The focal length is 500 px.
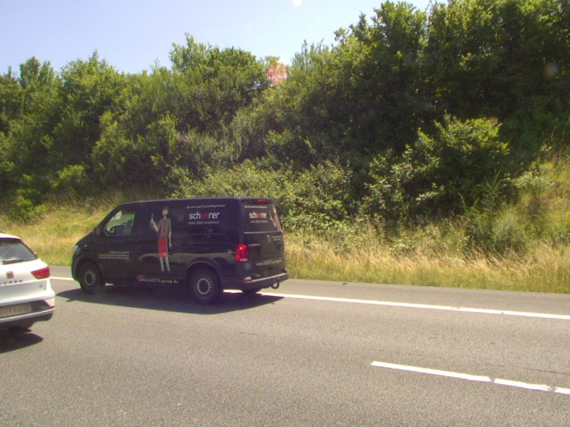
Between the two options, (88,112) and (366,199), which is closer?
(366,199)

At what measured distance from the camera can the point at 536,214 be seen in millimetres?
16787

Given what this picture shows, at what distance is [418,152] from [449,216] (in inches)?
105

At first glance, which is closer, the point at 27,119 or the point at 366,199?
the point at 366,199

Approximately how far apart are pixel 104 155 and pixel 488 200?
68.2 feet

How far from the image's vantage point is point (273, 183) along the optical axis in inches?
794

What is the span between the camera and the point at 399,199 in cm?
1775

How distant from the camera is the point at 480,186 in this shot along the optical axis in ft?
58.2

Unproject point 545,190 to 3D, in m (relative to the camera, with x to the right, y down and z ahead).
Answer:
(8.06, -0.70, 16.69)

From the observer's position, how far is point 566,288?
36.5 feet

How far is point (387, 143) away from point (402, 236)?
800 centimetres

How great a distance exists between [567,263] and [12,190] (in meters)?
30.1

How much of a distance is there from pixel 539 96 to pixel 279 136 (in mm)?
11522

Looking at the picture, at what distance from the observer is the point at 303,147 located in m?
23.4

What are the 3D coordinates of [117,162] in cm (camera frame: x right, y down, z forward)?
(-949, -279, 2762)

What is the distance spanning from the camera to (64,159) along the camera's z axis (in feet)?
99.6

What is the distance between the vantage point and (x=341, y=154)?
22221 millimetres

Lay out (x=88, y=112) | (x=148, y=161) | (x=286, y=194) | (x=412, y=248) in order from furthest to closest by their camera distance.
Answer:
(x=88, y=112) > (x=148, y=161) > (x=286, y=194) > (x=412, y=248)

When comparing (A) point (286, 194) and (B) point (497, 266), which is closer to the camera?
(B) point (497, 266)

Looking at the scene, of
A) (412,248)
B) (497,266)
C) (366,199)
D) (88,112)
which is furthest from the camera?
(88,112)

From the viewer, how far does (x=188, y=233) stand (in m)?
9.25

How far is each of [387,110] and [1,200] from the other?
24797 mm

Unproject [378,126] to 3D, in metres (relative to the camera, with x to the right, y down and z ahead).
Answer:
(4.18, -3.81, 23.61)
